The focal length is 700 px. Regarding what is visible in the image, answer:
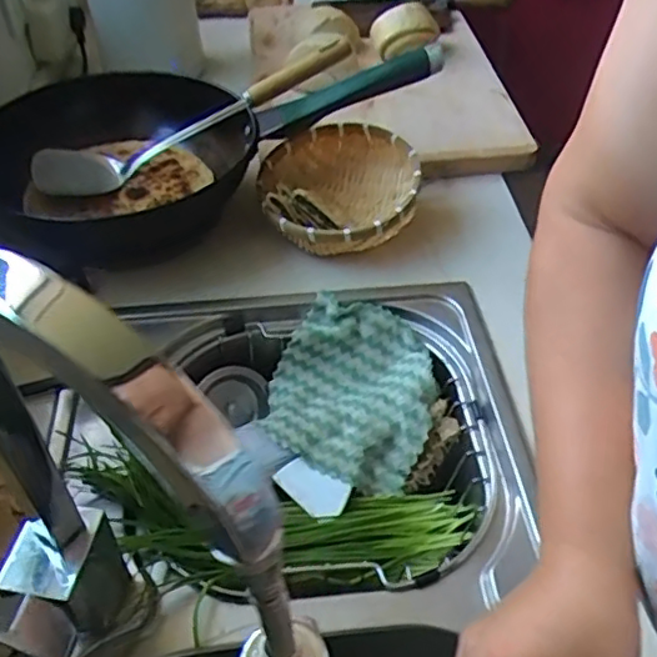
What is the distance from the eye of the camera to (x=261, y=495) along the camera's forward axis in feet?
2.036

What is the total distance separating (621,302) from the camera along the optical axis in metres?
0.359

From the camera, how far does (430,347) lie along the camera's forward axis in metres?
0.668

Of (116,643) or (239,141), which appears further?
(239,141)

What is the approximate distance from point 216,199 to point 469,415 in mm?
334

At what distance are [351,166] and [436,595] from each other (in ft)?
1.563

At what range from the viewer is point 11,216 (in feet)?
2.157

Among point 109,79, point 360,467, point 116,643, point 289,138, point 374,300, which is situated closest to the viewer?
point 116,643

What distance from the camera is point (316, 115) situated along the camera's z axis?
761 millimetres

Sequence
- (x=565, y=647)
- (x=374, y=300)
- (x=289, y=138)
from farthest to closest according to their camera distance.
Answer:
(x=289, y=138)
(x=374, y=300)
(x=565, y=647)

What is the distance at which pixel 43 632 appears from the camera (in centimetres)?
39.5

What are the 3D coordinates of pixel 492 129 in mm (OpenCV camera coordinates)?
(213, -259, 906)

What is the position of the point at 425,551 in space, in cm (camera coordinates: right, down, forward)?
(8.1, 18.7, 58.6)

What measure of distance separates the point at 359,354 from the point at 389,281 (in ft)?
0.281

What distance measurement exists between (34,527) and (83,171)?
462mm

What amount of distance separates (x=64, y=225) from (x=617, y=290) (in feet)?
1.673

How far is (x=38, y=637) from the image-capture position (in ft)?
1.291

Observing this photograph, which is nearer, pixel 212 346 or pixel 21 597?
pixel 21 597

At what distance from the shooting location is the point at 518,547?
52.5 cm

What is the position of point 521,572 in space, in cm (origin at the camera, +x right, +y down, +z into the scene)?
(14.3, 18.1, 51.6)

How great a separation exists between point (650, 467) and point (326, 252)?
463 millimetres

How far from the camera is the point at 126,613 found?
488mm
